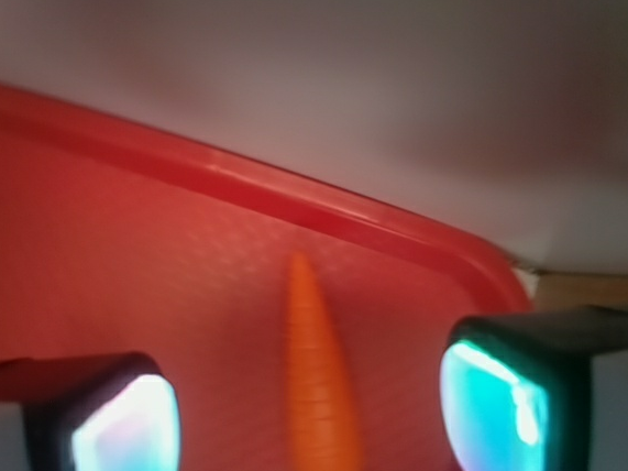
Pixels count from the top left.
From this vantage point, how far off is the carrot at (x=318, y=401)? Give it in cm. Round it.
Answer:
About 16 cm
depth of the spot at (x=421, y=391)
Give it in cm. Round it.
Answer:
About 17 cm
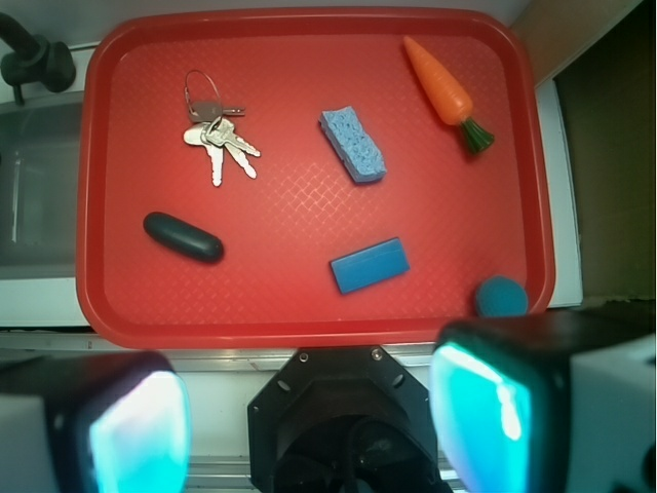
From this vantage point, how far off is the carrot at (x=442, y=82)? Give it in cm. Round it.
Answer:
About 29 cm
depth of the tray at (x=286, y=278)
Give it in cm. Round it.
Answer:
About 29 cm
